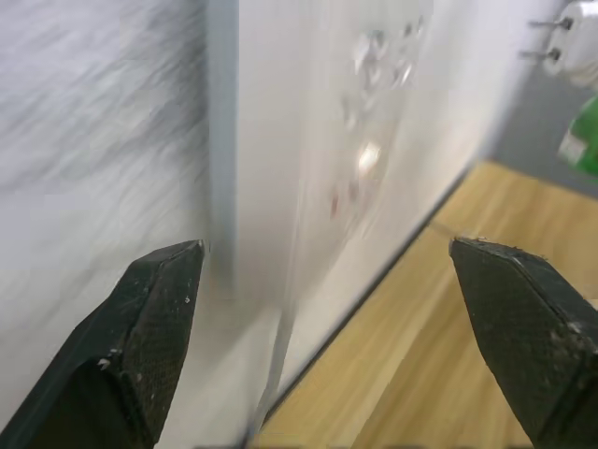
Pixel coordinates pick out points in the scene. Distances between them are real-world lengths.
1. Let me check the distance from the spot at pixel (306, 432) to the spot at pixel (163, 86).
23.9 centimeters
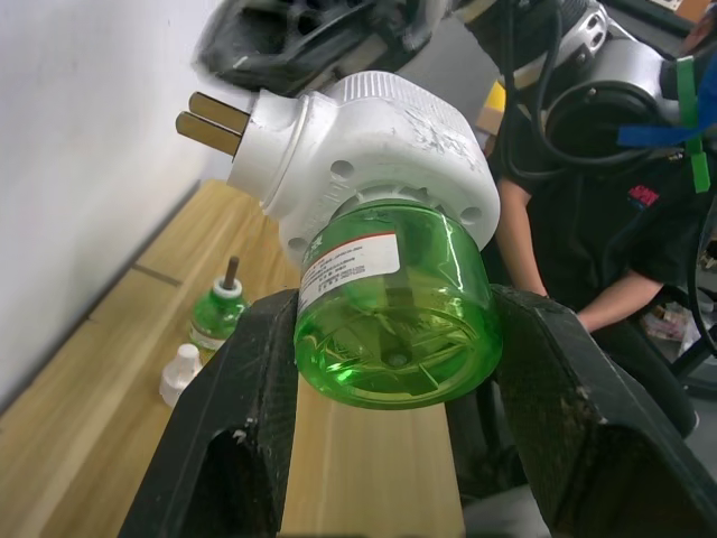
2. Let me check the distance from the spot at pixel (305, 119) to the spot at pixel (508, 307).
6.4 centimeters
